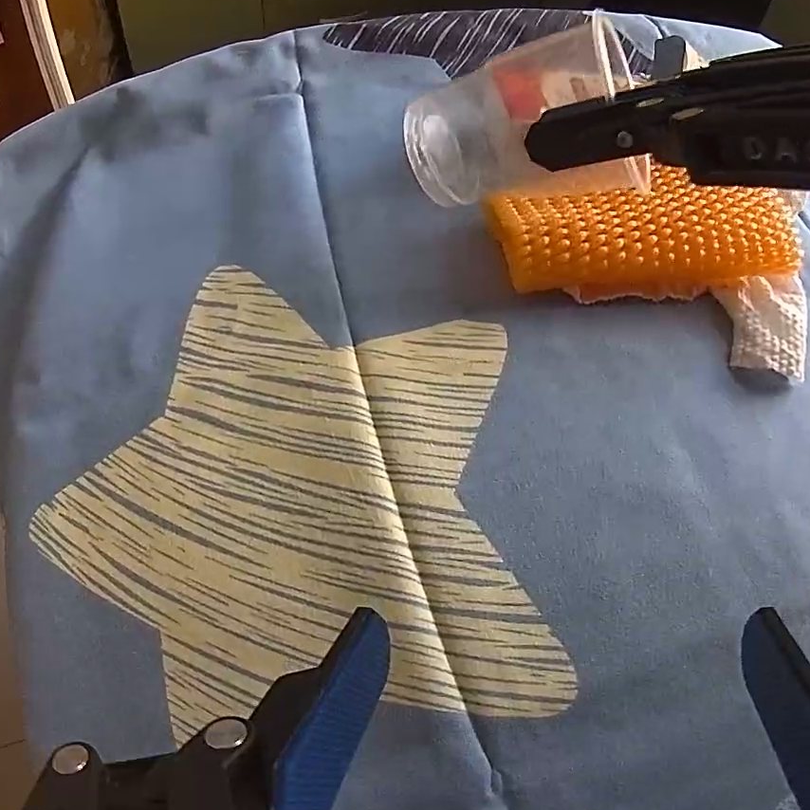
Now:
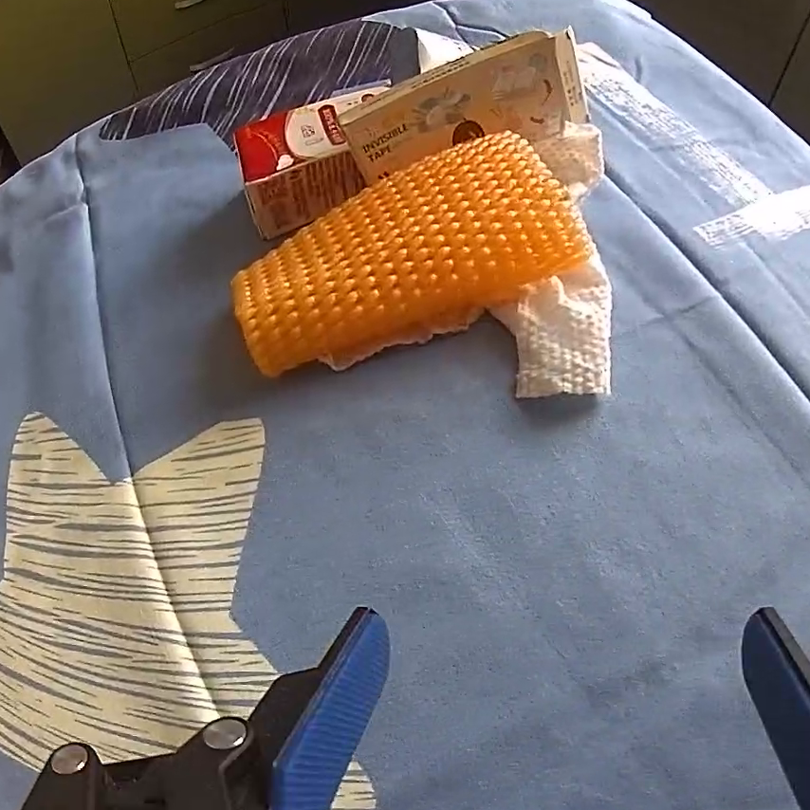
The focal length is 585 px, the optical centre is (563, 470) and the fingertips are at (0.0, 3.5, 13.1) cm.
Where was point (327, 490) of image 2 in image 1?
[565, 402]
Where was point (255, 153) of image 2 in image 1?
[517, 96]
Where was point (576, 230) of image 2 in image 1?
[794, 244]
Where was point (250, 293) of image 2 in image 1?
[519, 214]
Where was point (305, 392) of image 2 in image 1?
[547, 314]
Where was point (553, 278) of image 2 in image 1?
[762, 278]
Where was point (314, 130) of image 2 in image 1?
[566, 94]
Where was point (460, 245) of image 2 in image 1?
[709, 228]
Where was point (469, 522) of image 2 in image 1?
[689, 456]
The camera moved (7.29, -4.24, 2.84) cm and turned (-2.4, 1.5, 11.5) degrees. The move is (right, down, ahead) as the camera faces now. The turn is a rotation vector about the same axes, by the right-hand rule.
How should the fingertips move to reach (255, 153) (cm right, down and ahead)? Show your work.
Match in image 1: (517, 96)
Lens distortion: too large to triangulate
Depth ~ 21.1 cm
Right of the camera ~ -14.1 cm
Down from the camera ~ -14.5 cm
From the fingertips = (right, down, depth) - fingertips = (-14.1, -14.5, 21.1) - (0.0, 3.5, 13.1) = (-14.1, -18.0, 8.0) cm
Would closing now pinch that exact spot? no
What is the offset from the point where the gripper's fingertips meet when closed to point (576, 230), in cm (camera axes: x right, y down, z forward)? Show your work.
Match in image 1: (794, 244)
Lens distortion: too large to triangulate
Depth ~ 21.6 cm
Right of the camera ~ 0.5 cm
Down from the camera ~ -9.4 cm
From the fingertips = (right, down, depth) - fingertips = (0.5, -9.4, 21.6) - (0.0, 3.5, 13.1) = (0.5, -12.9, 8.5) cm
Would closing now pinch that exact spot? no
